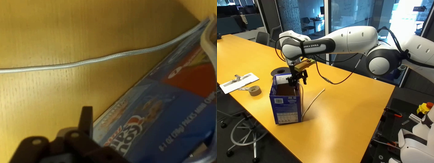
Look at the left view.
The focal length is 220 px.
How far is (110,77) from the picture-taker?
325 millimetres

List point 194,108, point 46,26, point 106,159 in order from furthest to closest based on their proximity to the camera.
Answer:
point 46,26, point 194,108, point 106,159

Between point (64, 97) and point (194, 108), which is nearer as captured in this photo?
point (194, 108)

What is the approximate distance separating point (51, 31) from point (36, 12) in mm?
31

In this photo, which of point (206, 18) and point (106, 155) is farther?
point (206, 18)

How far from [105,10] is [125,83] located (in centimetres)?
10.6

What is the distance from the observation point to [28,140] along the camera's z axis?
110mm

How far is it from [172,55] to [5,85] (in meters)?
0.238

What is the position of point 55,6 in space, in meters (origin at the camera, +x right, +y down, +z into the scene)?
(-0.072, -0.102, 0.307)

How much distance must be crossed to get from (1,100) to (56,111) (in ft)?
0.265

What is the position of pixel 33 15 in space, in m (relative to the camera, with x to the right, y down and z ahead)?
(-0.103, -0.090, 0.307)

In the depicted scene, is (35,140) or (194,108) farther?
(194,108)

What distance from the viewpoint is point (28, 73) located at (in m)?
0.318

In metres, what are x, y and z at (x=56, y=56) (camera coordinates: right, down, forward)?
(-0.074, -0.036, 0.317)

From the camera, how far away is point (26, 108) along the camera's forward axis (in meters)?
0.326

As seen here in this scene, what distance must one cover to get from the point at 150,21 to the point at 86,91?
13.5 centimetres

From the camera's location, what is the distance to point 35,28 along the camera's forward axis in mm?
310

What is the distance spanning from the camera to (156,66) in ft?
1.069

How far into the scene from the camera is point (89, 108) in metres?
0.152

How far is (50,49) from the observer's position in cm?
31.5

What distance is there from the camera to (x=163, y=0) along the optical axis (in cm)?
31.2

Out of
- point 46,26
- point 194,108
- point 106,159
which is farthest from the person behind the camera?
point 46,26

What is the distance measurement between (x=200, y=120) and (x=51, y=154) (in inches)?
3.58
